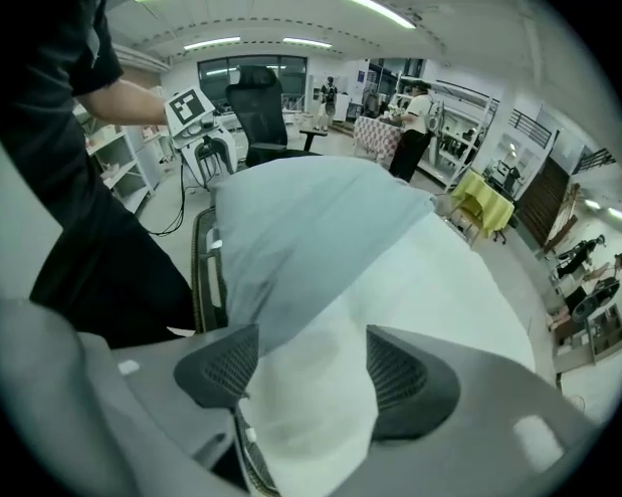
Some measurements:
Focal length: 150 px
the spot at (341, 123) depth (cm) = 447
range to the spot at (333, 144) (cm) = 312
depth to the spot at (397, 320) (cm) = 24
